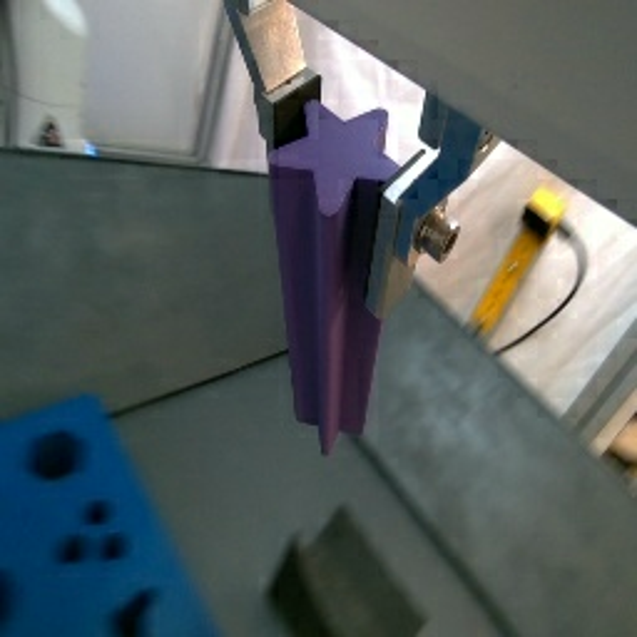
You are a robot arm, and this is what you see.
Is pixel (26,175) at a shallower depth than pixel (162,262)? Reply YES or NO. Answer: YES
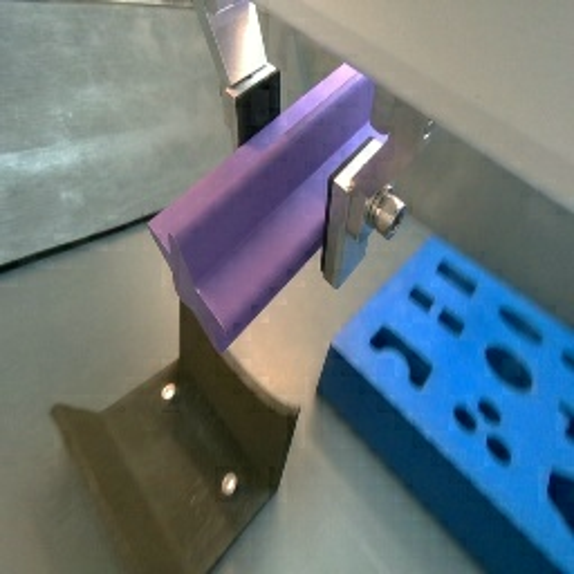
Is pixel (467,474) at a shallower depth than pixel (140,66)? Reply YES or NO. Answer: YES
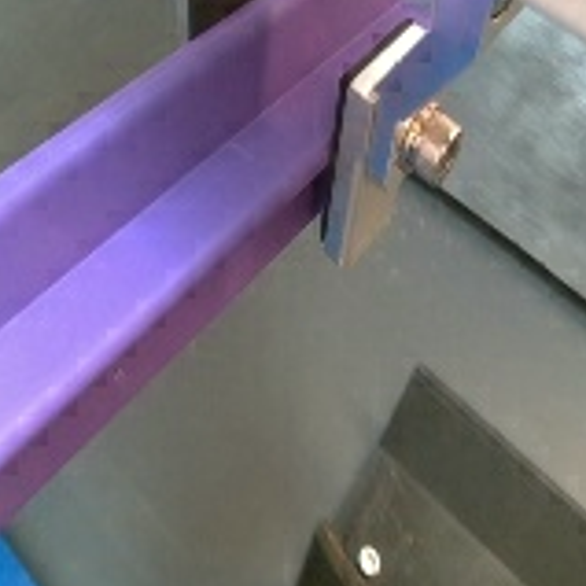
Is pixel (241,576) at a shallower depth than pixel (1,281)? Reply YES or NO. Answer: NO
